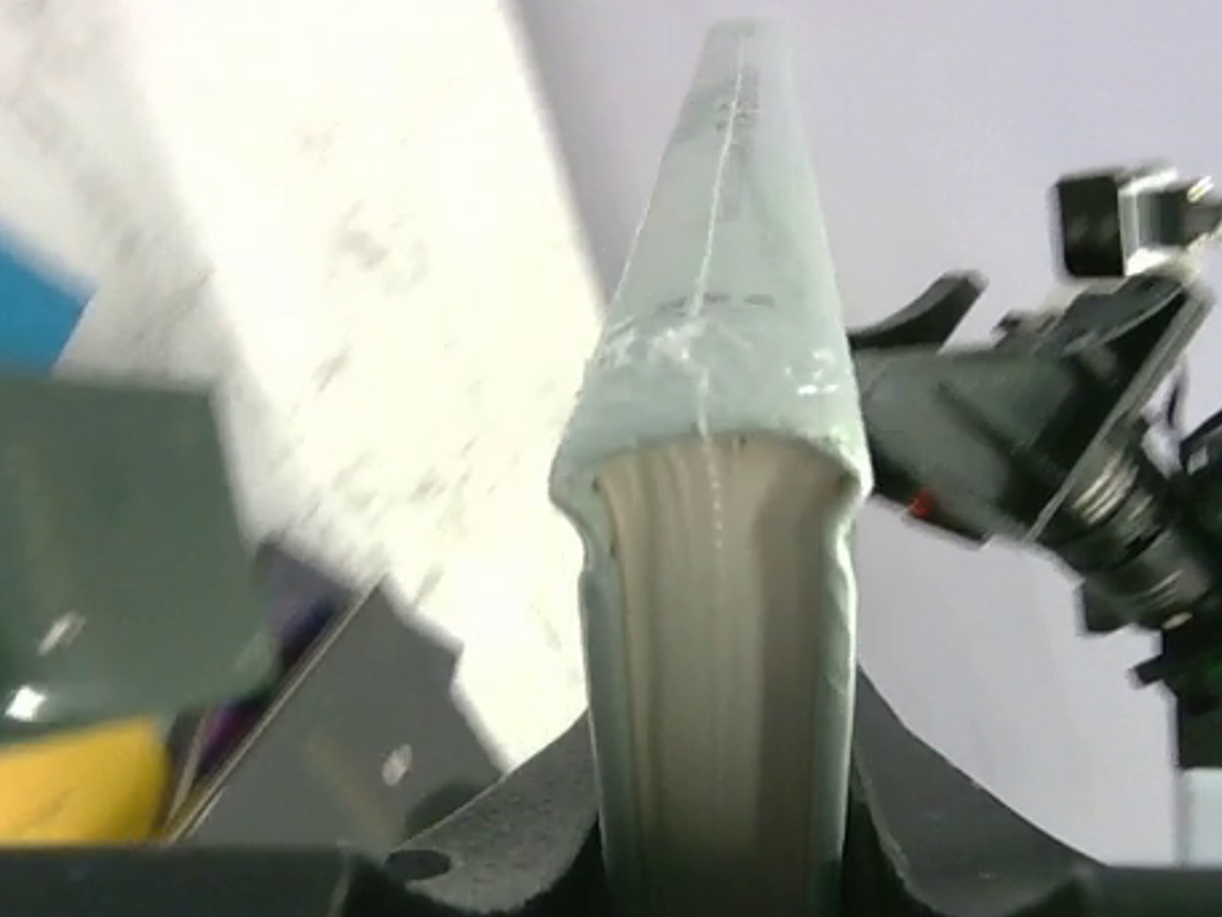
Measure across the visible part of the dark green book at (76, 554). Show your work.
True size ≈ 14.3 cm
Edge pixels: (76, 380), (76, 723)
Apparent size = 723 − 380 = 343 px
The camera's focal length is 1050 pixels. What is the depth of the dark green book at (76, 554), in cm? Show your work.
Distance = focal length × true size ÷ apparent size = 1050 × 14.3 ÷ 343 = 43.8 cm
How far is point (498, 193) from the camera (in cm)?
80.1
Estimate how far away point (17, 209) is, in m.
0.48
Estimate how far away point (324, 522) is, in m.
0.59
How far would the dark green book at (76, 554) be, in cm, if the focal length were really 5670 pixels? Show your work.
Distance = focal length × true size ÷ apparent size = 5670 × 14.3 ÷ 343 = 236.4 cm
